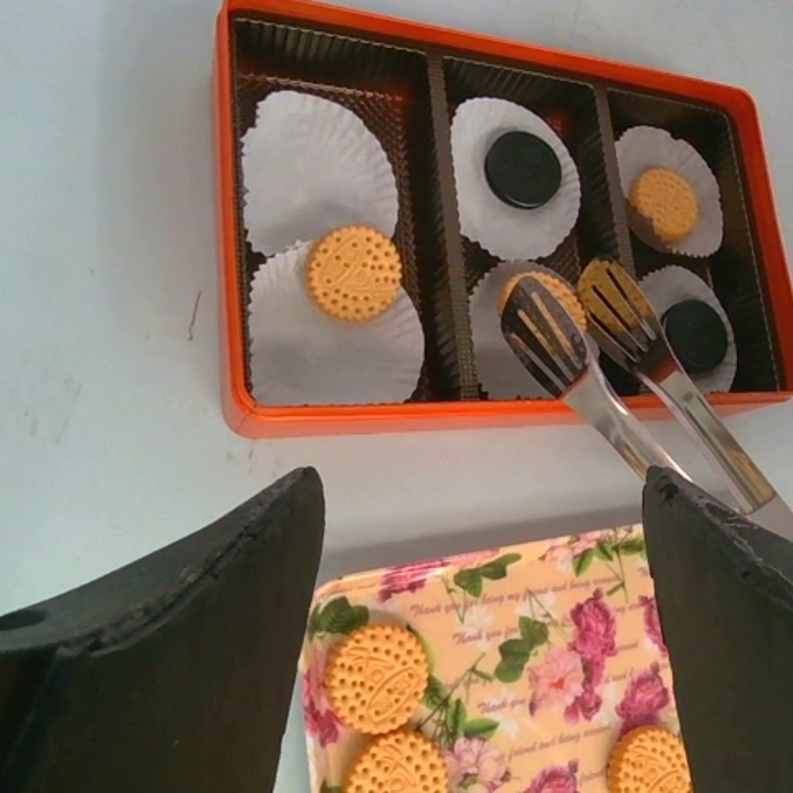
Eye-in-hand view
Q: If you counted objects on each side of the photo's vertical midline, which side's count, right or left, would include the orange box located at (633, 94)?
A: right
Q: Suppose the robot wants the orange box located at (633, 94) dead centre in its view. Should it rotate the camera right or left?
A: right
